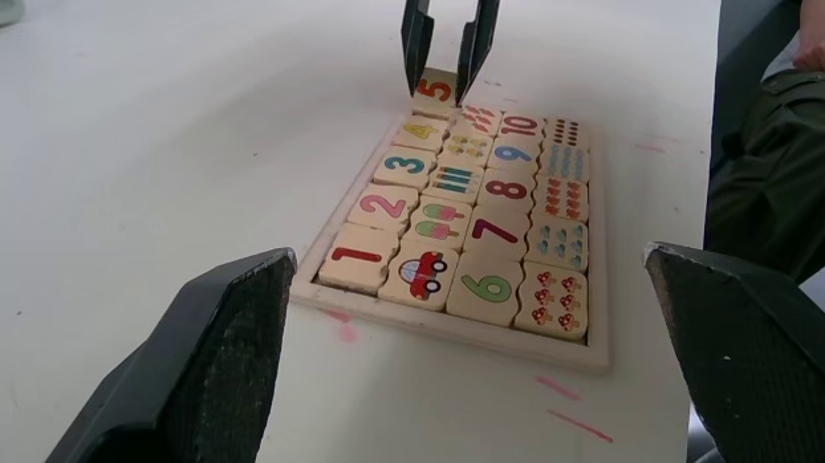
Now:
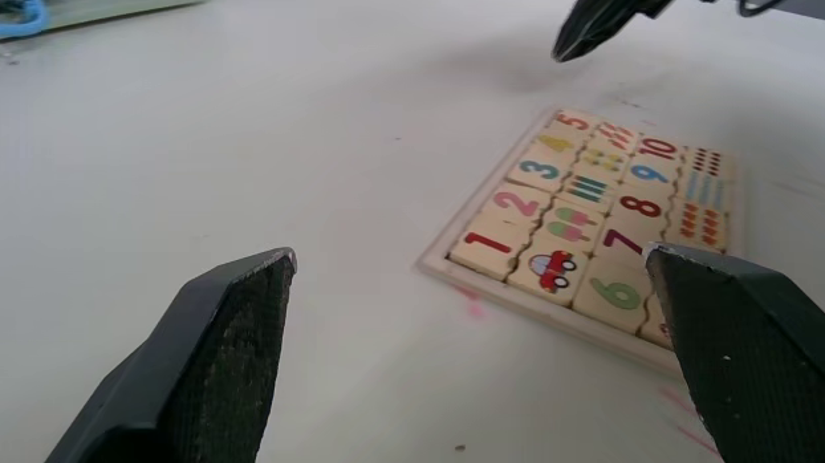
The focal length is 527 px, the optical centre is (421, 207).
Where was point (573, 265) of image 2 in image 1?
[444, 265]
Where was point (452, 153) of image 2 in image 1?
[313, 162]
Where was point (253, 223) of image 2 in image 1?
[91, 281]
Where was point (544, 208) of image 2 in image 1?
[412, 207]
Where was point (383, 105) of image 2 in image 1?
[235, 119]
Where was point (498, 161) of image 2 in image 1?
[361, 163]
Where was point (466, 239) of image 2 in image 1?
[333, 256]
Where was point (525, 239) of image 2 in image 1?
[395, 244]
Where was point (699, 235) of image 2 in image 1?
[563, 210]
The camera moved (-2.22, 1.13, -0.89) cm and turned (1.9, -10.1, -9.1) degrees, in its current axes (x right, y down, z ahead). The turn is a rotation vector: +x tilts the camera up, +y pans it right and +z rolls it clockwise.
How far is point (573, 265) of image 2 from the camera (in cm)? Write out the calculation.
Same point in image 1: (444, 265)
Lens distortion: small
Corrected for the turn = (444, 265) rotated by (-1.9, 10.1, 9.1) degrees = (527, 295)
Shift in x = 527 - 573 = -46 px
Pixels from centre = 527 - 421 = 106 px
Depth = (focal length * move right - pixels from centre * move ahead) / shift = (527 * (-2.22) - 106 * (-0.89)) / (-46) = (-1169.94 - (-94.34)) / (-46) = -1075.6 / (-46) = 23.4 cm
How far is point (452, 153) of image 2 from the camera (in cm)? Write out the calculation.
Same point in image 1: (313, 162)
Lens distortion: small
Corrected for the turn = (313, 162) rotated by (-1.9, 10.1, 9.1) degrees = (414, 171)
Shift in x = 414 - 452 = -38 px
Pixels from centre = 414 - 421 = -7 px
Depth = (focal length * move right - pixels from centre * move ahead) / shift = (527 * (-2.22) - (-7) * (-0.89)) / (-38) = (-1169.94 - 6.23) / (-38) = -1176.17 / (-38) = 31.0 cm
